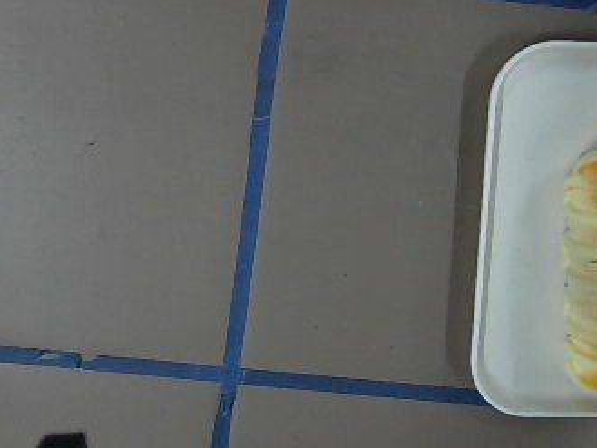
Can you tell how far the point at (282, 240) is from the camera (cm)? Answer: 48.9 cm
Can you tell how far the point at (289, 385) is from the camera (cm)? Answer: 51.3 cm
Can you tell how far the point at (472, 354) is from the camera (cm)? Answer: 50.7 cm
